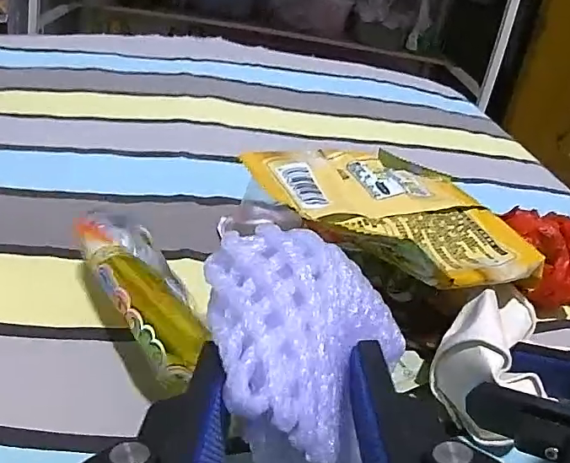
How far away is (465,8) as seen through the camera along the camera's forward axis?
128.5cm

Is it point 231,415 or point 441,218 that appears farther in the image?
point 441,218

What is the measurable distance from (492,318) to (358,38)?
4.003 ft

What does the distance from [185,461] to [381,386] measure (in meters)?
0.043

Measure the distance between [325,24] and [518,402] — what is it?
124.5 cm

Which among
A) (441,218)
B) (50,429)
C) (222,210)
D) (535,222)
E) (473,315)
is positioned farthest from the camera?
(222,210)

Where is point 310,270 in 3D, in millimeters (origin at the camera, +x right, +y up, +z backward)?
(6, -9, -120)

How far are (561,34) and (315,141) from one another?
1017 millimetres

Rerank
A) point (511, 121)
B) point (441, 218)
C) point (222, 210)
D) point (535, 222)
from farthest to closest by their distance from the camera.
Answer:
point (511, 121) > point (222, 210) > point (535, 222) > point (441, 218)

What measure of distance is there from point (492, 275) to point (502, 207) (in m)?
0.178

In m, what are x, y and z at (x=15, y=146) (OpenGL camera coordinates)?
(-0.175, 0.054, -0.302)

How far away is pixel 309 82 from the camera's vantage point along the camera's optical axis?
1.650 ft

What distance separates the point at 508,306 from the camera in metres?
0.203

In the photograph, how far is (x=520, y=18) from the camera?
3.851ft

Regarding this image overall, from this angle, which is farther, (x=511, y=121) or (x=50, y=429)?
(x=511, y=121)

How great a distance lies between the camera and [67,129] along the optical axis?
33.2 cm

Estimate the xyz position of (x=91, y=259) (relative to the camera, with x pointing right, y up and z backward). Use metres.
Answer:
(-0.078, -0.012, -0.200)

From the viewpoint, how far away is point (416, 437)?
0.285 feet

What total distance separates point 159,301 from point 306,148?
228mm

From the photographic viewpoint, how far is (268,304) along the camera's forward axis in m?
0.112

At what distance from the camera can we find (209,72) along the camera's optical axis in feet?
1.544

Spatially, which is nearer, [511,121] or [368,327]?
[368,327]

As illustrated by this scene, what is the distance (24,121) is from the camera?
33.2 centimetres
